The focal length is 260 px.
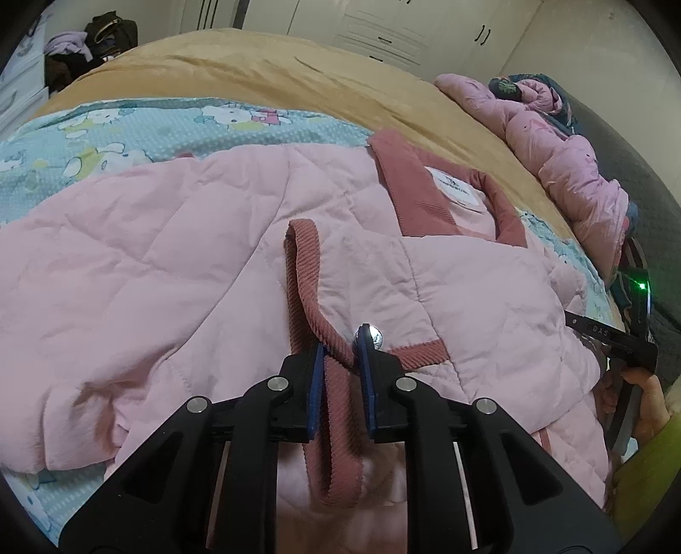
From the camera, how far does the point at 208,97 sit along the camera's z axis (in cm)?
27.7

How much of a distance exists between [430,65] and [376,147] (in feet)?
8.131

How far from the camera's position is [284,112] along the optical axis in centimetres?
29.4

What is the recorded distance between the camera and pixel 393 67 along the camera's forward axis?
41.80 inches

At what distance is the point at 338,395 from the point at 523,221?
0.449m

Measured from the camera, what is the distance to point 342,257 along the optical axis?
0.434ft

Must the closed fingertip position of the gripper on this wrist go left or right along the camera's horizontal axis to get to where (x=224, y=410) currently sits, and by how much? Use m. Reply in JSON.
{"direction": "left", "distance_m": 0.036}

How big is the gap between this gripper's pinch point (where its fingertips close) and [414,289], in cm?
4.9

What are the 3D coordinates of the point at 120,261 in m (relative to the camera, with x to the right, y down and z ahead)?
(-0.109, -0.005, 0.095)

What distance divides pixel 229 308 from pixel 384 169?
0.169 m

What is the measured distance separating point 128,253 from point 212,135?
184 mm

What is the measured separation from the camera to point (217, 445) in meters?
0.058

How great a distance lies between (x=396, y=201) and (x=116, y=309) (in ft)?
0.653

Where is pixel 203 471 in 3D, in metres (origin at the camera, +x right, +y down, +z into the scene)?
(-0.035, 0.052, 0.046)

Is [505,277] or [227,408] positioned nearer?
[227,408]

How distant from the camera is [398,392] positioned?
7.2cm

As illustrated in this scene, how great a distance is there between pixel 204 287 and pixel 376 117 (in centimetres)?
40.9

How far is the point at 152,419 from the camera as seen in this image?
0.069 meters

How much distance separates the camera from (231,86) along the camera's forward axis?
31.8 cm

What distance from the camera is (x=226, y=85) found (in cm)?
31.8

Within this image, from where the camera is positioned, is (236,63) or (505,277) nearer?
(505,277)

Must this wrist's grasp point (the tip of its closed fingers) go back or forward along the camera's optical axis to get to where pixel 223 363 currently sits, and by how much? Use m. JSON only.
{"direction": "back", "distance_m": 0.031}

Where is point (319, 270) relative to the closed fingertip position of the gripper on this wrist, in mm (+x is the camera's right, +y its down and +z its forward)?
(-9, -35, -13)

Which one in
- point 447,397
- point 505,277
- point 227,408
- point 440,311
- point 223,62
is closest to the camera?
point 227,408

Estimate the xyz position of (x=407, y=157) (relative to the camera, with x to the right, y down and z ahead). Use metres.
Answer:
(0.064, -0.108, 0.227)

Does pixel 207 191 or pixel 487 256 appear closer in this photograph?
pixel 207 191

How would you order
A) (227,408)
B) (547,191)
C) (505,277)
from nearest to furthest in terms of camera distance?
(227,408) → (505,277) → (547,191)
